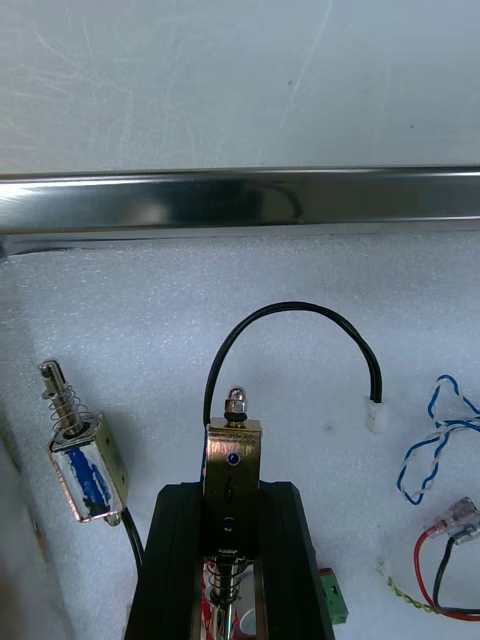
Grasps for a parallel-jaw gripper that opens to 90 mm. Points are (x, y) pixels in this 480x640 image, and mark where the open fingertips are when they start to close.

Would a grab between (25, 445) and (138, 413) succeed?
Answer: Yes

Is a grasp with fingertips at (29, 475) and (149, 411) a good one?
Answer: Yes

